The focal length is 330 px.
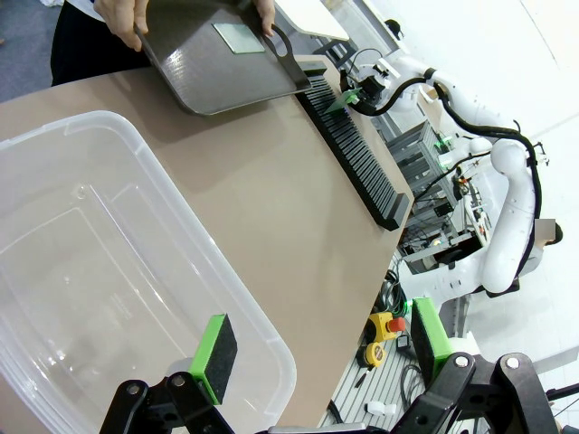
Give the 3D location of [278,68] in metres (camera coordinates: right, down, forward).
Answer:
(-0.025, -0.342, 0.677)

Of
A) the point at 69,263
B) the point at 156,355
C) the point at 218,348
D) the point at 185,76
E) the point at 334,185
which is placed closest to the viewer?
the point at 218,348

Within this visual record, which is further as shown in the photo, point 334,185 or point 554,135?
point 554,135

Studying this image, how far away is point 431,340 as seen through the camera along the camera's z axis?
0.336 ft

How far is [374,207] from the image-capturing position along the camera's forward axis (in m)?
0.817

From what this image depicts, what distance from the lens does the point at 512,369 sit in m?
0.079

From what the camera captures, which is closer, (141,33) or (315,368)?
(141,33)

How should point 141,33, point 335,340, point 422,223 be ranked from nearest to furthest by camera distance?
point 141,33
point 335,340
point 422,223

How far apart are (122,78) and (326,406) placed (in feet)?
1.958

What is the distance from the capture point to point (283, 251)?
0.531m

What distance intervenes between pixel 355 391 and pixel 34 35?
1.985 metres

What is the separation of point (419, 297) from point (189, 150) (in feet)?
2.785

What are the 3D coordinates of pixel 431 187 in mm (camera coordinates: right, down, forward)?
(1094, -265, 2365)

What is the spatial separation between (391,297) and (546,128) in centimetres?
359.3

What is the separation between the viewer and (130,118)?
15.97 inches

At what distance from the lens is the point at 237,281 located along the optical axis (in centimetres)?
30.3

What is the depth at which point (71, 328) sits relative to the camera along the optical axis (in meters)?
0.260

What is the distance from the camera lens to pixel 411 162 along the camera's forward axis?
247.6cm

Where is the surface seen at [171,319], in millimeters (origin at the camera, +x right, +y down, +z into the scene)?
(-135, 112, 347)

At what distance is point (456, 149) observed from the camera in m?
2.824

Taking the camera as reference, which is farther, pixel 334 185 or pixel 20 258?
pixel 334 185

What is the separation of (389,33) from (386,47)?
22.8 centimetres

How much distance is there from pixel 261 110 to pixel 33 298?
538 millimetres
